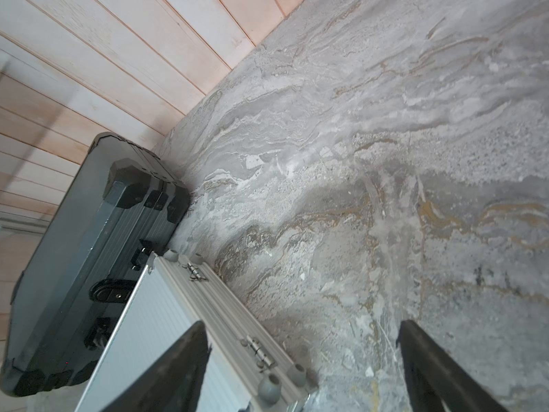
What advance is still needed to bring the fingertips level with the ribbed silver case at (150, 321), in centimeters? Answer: 9 centimeters
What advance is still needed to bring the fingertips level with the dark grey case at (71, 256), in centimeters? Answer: 17 centimeters
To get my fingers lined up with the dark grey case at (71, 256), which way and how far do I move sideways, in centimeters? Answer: 30 centimeters left
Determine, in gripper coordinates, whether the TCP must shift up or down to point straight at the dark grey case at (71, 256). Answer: down
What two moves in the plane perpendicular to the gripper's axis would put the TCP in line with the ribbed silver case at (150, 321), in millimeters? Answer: 153 millimeters left, then 109 millimeters down
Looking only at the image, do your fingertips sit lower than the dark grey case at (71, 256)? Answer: yes
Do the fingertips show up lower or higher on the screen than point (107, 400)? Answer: higher
